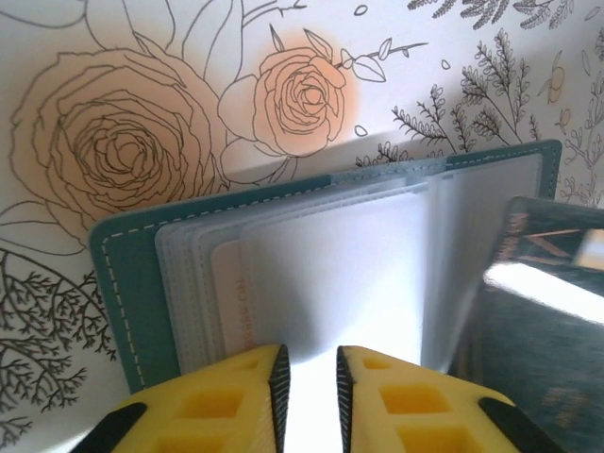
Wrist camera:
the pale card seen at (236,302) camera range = 8.5 cm
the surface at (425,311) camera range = 12.1 cm
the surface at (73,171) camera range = 7.0 cm
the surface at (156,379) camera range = 8.2 cm
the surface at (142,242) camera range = 7.4 cm
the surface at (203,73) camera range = 7.7 cm
